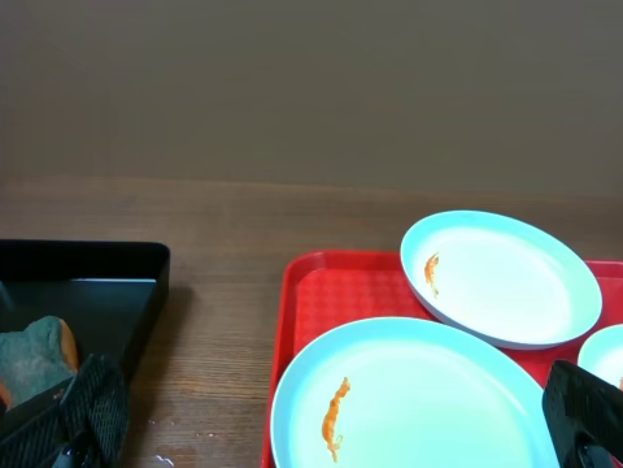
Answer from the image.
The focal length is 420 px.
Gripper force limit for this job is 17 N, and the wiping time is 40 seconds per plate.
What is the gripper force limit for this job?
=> The gripper force limit is 17 N.
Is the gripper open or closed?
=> Open
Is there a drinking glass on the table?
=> No
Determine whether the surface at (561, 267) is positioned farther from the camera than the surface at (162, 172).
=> no
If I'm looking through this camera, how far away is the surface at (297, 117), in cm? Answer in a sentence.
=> In this image, the depth of the surface at (297, 117) is roughly 57.1cm.
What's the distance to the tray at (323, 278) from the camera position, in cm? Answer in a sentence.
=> As far as I can tell, the tray at (323, 278) is 42.0cm from the camera.
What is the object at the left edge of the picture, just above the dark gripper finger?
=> A sponge
